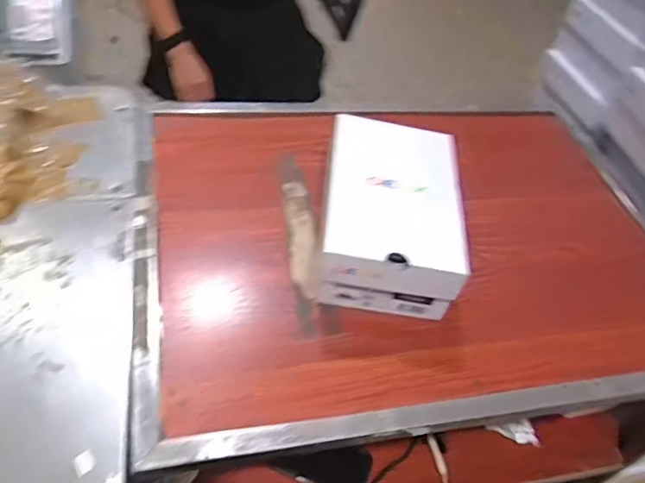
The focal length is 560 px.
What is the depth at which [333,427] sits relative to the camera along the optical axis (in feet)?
1.951

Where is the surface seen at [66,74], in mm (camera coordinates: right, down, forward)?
(-526, -344, 1157)

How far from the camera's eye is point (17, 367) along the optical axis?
632mm

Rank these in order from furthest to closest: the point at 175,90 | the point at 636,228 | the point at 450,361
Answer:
the point at 175,90 > the point at 636,228 > the point at 450,361

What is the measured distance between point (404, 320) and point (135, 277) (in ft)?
1.163

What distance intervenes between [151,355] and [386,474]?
0.467 meters

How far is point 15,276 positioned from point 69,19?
0.748m

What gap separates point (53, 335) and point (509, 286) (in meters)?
0.651

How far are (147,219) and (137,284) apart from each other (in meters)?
0.091

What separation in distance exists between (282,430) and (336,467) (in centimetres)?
33.6

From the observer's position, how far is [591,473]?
0.990 metres

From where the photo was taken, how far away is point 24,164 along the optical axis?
2.685ft

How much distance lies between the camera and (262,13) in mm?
1304

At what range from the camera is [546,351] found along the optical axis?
70.5 centimetres

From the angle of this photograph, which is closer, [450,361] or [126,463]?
[126,463]

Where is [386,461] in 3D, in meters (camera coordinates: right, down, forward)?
(0.102, 0.352, 0.896)

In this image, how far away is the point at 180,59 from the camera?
47.61 inches

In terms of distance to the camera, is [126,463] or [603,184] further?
[603,184]

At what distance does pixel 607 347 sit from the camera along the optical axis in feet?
2.505

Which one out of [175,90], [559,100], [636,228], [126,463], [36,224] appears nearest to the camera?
[126,463]

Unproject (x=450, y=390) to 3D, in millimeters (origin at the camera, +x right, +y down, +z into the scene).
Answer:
(149, 173, 652)

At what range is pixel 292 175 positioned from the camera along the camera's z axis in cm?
89.8

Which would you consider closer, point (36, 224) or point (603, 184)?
point (36, 224)
